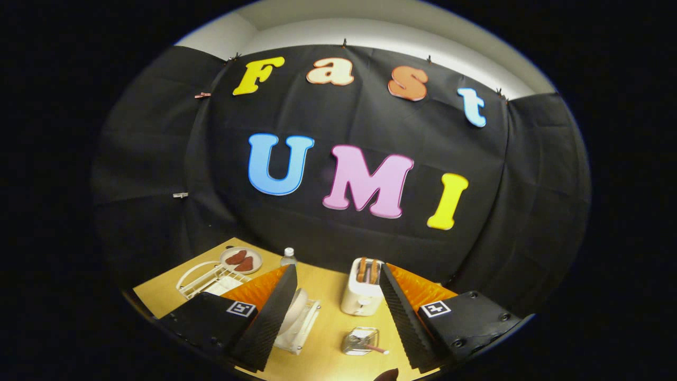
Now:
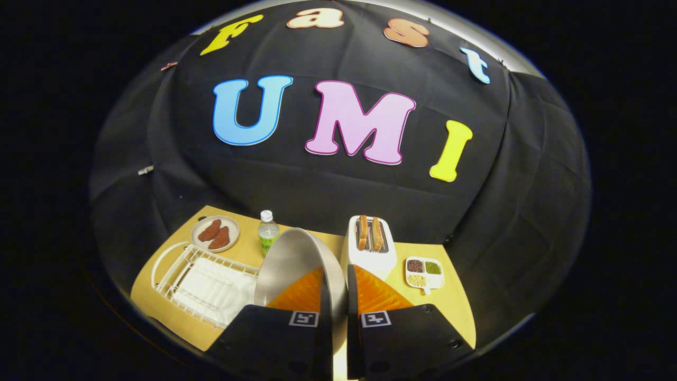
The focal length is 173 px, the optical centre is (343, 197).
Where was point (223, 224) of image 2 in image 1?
[248, 254]
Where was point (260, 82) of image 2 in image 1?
[288, 141]
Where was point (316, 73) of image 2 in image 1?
[332, 137]
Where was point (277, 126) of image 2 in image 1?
[301, 182]
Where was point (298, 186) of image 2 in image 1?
[315, 232]
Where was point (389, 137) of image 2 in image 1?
[390, 194]
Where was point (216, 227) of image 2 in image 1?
[242, 255]
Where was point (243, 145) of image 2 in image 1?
[273, 195]
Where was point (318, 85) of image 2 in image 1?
[334, 149]
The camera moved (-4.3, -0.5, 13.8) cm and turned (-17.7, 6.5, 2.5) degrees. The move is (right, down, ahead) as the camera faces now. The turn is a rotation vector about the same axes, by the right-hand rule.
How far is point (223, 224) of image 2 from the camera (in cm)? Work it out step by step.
Same point in image 1: (248, 254)
Lens distortion: too large to triangulate
Depth by eye ≈ 52.6 cm
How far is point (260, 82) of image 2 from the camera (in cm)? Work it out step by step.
Same point in image 1: (288, 141)
Lens distortion: too large to triangulate
Depth by eye ≈ 41.4 cm
